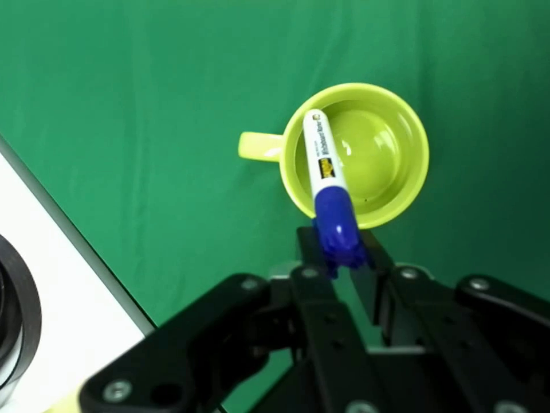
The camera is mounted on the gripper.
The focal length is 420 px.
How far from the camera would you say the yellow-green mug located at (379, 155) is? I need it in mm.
Approximately 331 mm.
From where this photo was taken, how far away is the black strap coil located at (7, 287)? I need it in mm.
Approximately 422 mm.
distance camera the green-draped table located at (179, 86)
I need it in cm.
Approximately 35.9 cm.
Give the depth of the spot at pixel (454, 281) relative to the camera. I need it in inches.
Approximately 13.4 in.
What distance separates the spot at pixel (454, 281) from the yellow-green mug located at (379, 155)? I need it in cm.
Approximately 11.7 cm.
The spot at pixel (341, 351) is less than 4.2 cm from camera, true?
Nope.
